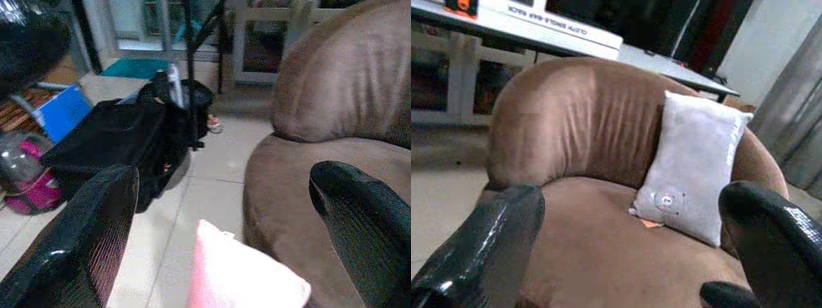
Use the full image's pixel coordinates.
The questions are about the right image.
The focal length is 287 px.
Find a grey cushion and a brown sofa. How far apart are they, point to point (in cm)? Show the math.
Grey cushion: at (689, 171), depth ≈ 81.4 cm
Brown sofa: at (559, 134), depth ≈ 82.7 cm
Difference across the image ≈ 38.7 cm
Depth difference = 82.7 − 81.4 = 1.3 cm
Total distance = √(difference across the image² + depth difference²) = √(38.7² + 1.3²) = 38.7 cm
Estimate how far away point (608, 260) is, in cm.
64.8
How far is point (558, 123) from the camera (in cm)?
81.6
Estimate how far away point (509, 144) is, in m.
0.70
